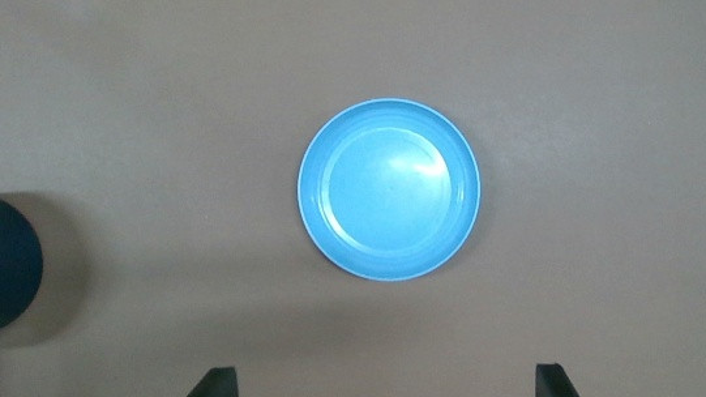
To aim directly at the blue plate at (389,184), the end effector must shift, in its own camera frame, up.
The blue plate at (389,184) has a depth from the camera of 567 mm.
